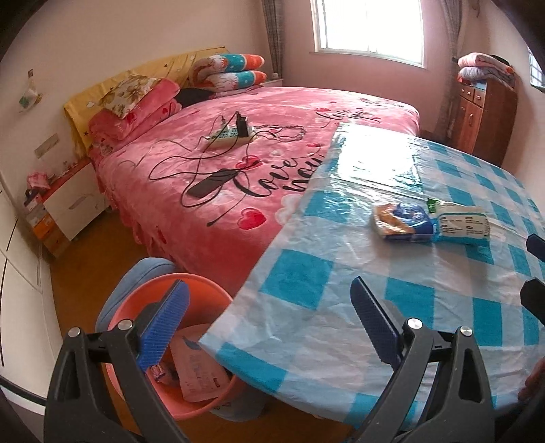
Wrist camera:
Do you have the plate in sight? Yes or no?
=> No.
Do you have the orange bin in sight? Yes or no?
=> Yes.
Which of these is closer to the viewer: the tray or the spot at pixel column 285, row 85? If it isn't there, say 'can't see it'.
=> can't see it
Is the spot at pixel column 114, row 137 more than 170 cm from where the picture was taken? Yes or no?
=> No.
